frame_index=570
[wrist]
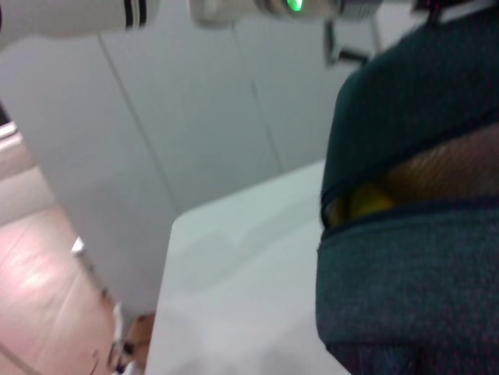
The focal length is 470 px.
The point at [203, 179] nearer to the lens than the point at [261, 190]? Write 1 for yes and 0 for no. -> 0
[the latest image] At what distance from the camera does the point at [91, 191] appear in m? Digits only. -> 1.39
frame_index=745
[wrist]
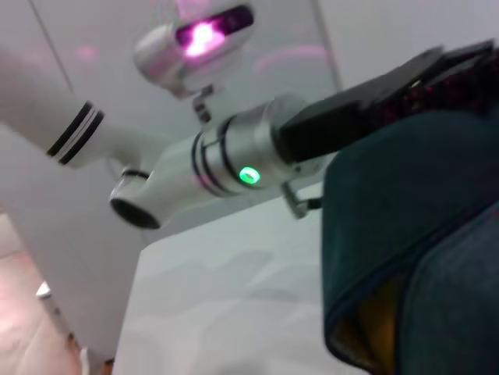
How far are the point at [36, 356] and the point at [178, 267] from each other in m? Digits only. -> 1.43
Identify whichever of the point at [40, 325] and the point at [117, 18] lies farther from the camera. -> point at [40, 325]
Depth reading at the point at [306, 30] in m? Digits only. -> 1.07
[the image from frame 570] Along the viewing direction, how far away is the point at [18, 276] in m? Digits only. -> 2.27
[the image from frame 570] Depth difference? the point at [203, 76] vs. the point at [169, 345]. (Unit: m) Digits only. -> 0.74
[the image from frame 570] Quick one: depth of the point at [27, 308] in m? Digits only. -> 1.95
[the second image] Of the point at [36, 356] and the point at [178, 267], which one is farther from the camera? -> point at [36, 356]
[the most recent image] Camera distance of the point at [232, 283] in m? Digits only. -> 0.53
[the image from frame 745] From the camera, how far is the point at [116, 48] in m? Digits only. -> 1.07
